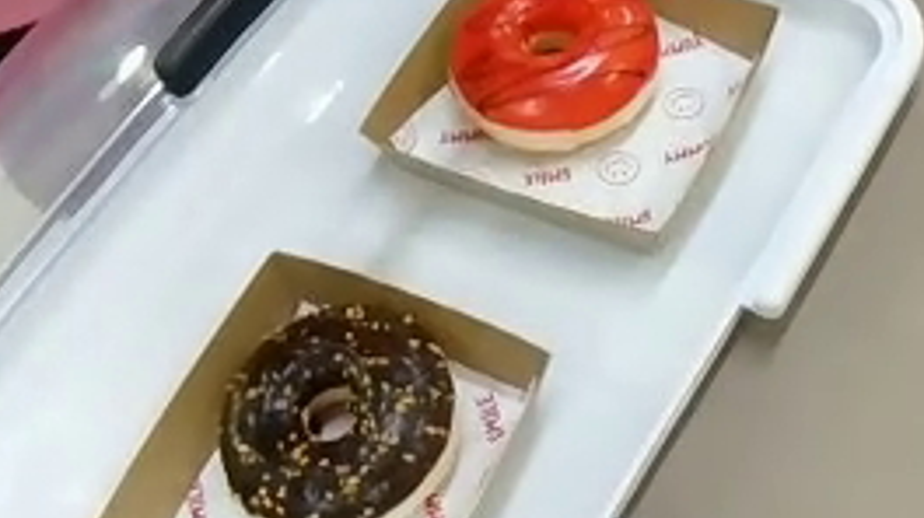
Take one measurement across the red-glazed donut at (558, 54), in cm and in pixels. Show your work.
Real size ≈ 8.9 cm
Opposite edges: (453, 57), (659, 57)
Size in the image = 659 - 453 = 206 px
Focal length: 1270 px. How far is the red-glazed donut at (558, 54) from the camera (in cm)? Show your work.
Distance from the camera = focal length * real size / size in the image = 1270 * 8.9 / 206 = 54.9 cm
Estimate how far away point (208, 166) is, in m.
0.572
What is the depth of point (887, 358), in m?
0.481
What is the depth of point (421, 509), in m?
0.460
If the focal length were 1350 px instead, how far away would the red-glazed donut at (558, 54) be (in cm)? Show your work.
Distance from the camera = focal length * real size / size in the image = 1350 * 8.9 / 206 = 58.3 cm
